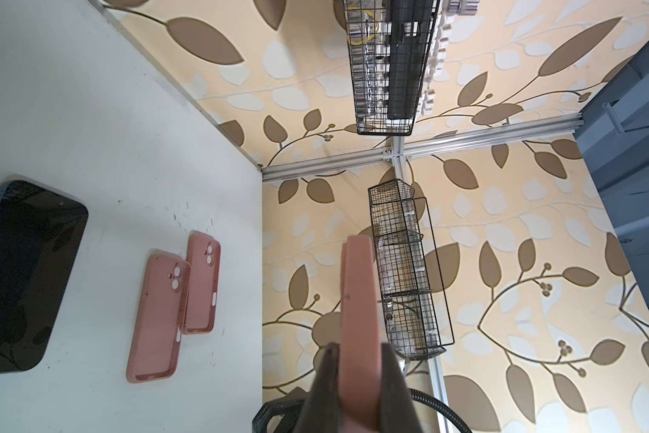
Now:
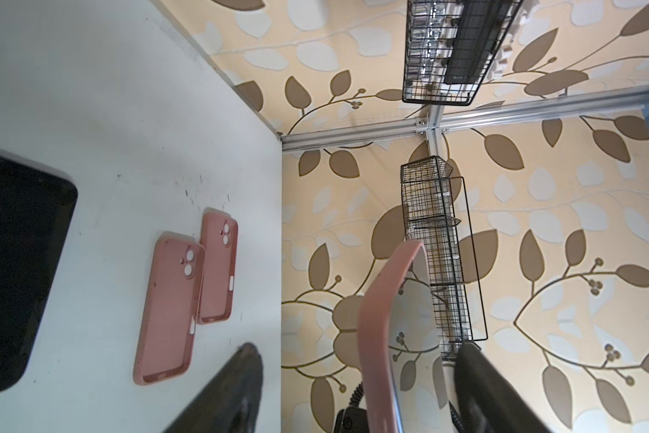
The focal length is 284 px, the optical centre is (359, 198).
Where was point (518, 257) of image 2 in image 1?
[478, 266]
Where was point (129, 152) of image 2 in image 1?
[128, 182]
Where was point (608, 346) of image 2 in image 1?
[560, 342]
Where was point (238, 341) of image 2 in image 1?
[220, 354]
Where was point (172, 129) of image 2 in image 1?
[163, 163]
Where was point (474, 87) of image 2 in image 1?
[410, 121]
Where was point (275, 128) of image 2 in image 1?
[255, 160]
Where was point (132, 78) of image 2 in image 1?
[131, 122]
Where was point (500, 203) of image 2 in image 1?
[460, 219]
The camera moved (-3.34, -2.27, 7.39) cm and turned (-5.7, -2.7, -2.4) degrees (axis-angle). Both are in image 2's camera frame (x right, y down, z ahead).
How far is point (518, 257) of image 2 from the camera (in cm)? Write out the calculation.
Match in image 1: (478, 266)
Lens distortion: small
Without the rotation = (478, 266) rotated by (5.7, 2.7, 2.4) degrees = (489, 243)
Shift in x = 489 - 518 = -29 px
Pixels from centre = 489 - 359 = 130 px
Depth = (focal length * move right - pixels from centre * move ahead) / shift = (284 * (-3.34) - 130 * 7.39) / (-29) = (-948.56 - 960.7) / (-29) = -1909.26 / (-29) = 65.8 cm
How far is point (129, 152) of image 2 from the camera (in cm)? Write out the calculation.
Match in image 1: (128, 182)
Lens distortion: small
Without the rotation = (128, 182) rotated by (5.7, 2.7, 2.4) degrees = (148, 145)
Shift in x = 148 - 129 = 19 px
Pixels from centre = 148 - 359 = -211 px
Depth = (focal length * move right - pixels from centre * move ahead) / shift = (284 * (-3.34) - (-211) * 7.39) / 19 = (-948.56 - (-1559.29)) / 19 = 610.73 / 19 = 32.1 cm
